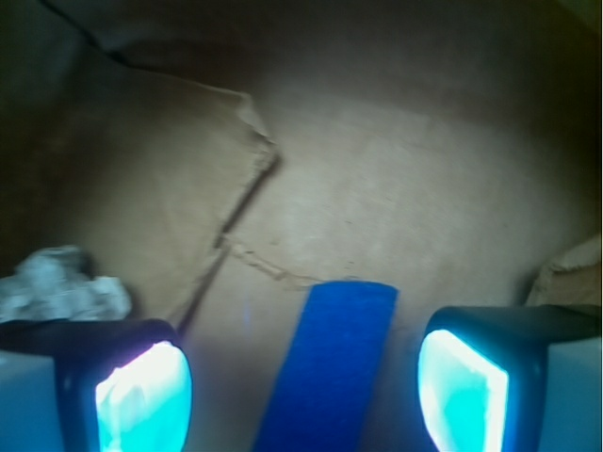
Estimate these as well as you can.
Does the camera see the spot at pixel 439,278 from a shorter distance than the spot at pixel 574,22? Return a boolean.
False
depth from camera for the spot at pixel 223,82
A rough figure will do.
13 cm.
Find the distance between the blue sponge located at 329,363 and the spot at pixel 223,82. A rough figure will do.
12 cm.
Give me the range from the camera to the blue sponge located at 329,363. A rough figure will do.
10 cm.
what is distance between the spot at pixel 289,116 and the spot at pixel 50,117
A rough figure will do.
11 cm.
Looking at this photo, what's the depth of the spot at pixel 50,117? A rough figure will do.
13 cm.
